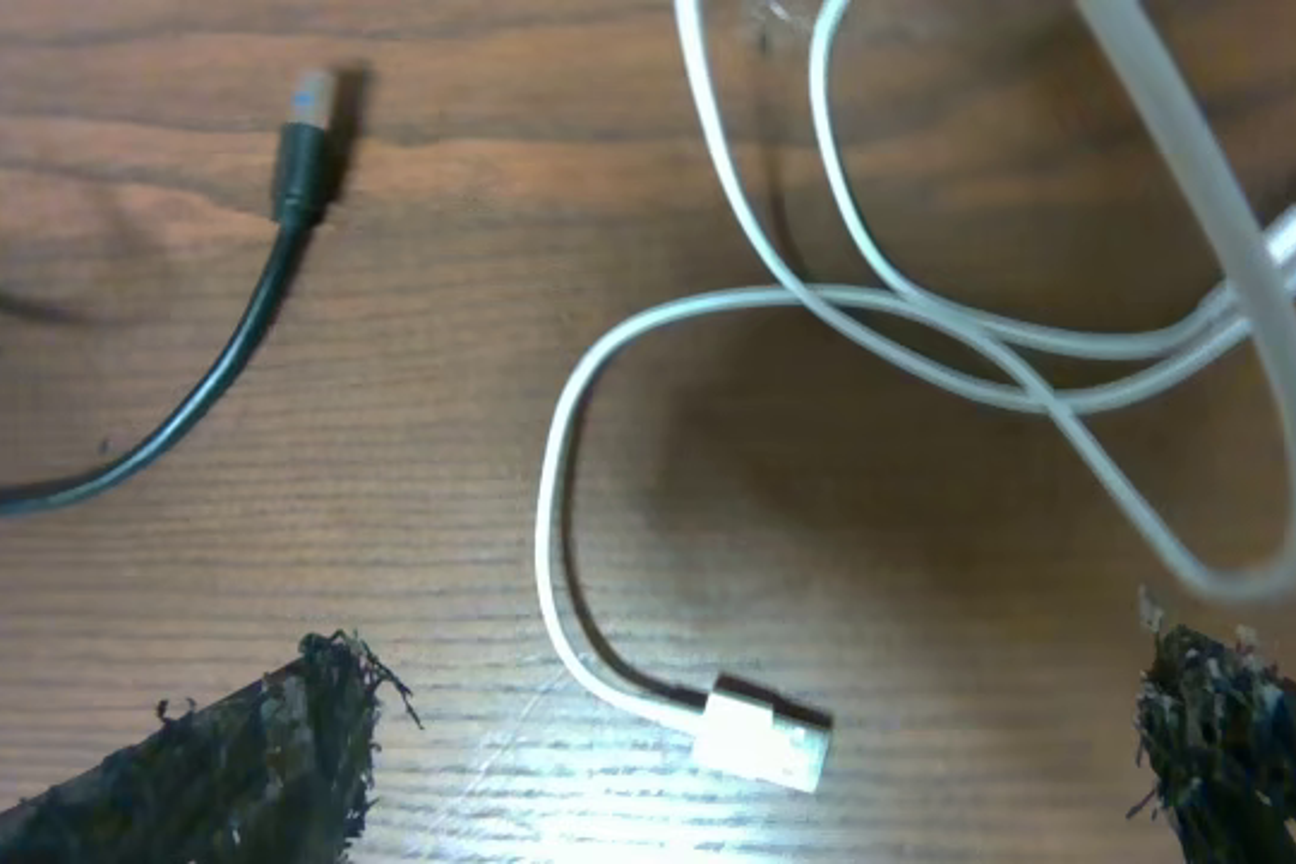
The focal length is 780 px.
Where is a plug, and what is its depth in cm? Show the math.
Position in the image: (764, 735)
Opposite edges: (701, 717), (825, 754)
Size in the image = sqrt((825 - 701)^2 + (754 - 717)^2) = 129 px
Actual size: about 2.6 cm
Depth = focal length * actual size / size in the image = 780 * 2.6 / 129 = 15.7 cm
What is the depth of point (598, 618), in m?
0.166
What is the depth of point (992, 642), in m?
0.157
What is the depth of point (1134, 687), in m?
0.153
